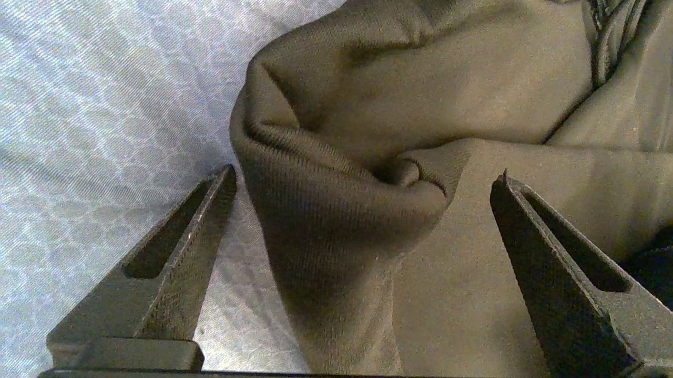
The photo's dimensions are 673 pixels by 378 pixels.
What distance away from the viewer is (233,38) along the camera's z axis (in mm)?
122

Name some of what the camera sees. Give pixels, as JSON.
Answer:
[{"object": "garment", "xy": [342, 237]}]

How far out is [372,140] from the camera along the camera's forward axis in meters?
0.14

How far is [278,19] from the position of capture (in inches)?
5.01
